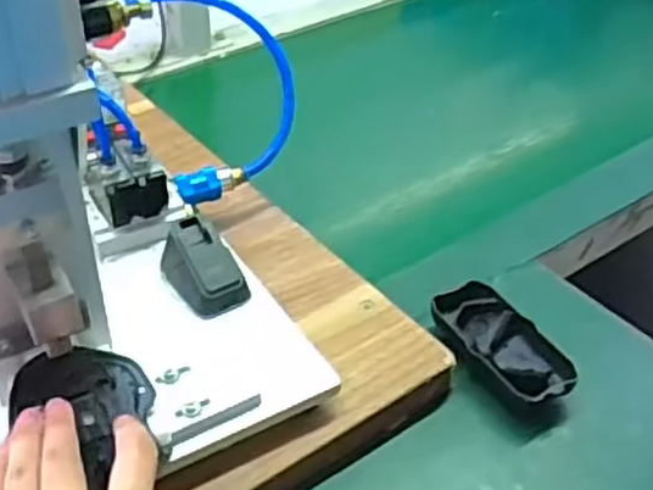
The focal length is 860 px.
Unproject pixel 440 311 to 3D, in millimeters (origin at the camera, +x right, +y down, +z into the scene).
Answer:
(81, 48, 621)

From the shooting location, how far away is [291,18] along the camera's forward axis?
1.051 metres

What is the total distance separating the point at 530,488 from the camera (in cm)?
54.6

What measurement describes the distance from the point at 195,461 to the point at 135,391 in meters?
0.056

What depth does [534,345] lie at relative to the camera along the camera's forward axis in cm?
60.5

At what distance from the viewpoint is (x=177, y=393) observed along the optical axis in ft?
1.659

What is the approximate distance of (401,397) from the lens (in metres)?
0.555

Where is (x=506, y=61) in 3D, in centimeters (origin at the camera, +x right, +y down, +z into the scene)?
(20.8, -21.3, 100.7)

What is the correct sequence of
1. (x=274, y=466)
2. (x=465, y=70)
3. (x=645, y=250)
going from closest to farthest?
(x=274, y=466) → (x=465, y=70) → (x=645, y=250)

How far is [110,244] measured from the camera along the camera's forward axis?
0.614 metres

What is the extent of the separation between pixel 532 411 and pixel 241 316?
0.678ft

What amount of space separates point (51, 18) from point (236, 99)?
0.704m

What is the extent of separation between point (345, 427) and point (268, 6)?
0.684m

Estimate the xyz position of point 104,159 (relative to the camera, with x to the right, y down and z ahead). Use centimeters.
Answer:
(-15.6, -6.0, 60.0)

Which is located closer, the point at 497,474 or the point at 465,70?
the point at 497,474

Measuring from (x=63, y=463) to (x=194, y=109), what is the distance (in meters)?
0.673

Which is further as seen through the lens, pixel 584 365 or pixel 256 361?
pixel 584 365

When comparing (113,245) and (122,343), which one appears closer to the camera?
(122,343)

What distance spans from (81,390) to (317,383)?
0.147 meters

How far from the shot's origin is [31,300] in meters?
0.426

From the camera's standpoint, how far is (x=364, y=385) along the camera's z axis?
556 millimetres

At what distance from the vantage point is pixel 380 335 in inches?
23.58

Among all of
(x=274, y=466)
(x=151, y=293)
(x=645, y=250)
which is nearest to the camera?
(x=274, y=466)
